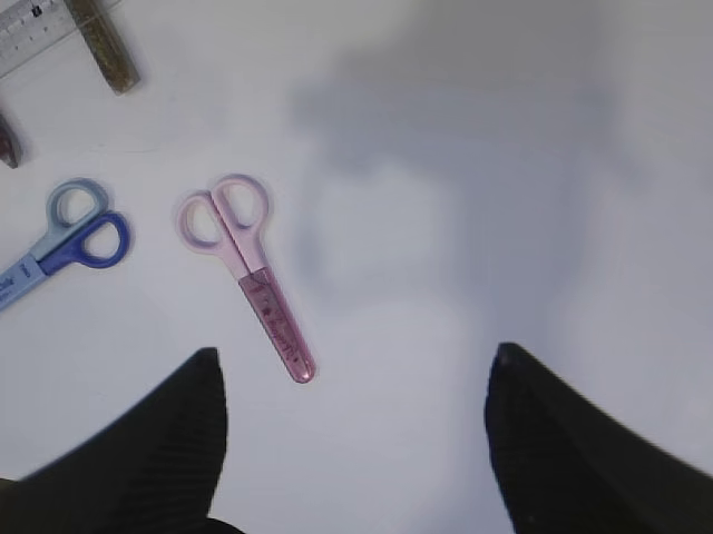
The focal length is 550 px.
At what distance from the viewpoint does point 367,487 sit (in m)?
0.316

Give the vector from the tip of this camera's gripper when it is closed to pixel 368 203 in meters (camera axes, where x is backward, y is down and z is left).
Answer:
(-0.178, -0.049, -0.006)

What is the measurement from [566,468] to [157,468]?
0.061 metres

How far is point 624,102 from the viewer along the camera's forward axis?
279 millimetres

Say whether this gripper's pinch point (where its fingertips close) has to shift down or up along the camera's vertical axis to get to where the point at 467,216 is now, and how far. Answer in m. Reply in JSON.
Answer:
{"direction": "up", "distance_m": 0.041}

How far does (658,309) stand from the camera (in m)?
0.287

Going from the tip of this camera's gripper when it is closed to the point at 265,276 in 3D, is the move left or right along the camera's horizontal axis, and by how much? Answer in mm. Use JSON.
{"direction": "left", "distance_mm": 51}

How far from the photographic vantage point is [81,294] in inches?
12.77

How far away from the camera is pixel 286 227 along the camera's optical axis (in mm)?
306

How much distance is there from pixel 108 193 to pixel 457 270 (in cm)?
20.3

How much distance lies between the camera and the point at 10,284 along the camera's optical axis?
0.320m

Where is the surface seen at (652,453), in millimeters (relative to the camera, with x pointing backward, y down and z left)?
(-77, 29, -41)

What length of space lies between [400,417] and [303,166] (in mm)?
151

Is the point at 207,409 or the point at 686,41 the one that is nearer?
the point at 207,409

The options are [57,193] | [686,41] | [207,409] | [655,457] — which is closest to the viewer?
[655,457]

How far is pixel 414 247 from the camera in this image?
0.980 feet

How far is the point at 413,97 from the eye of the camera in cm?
29.1

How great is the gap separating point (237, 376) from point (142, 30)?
0.202 meters

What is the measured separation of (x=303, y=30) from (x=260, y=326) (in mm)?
165

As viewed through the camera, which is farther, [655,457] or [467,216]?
[467,216]

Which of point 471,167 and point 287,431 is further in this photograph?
point 287,431

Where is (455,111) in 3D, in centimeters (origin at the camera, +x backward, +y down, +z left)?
(-28.9, -7.1, -5.1)

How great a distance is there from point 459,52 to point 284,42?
0.307 ft

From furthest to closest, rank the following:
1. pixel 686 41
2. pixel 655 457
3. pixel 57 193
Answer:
pixel 57 193
pixel 686 41
pixel 655 457

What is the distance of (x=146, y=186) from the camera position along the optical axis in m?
0.313

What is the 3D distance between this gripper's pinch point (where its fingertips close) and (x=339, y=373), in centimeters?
19.6

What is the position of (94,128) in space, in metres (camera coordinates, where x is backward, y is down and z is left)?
(-0.313, -0.067, 0.151)
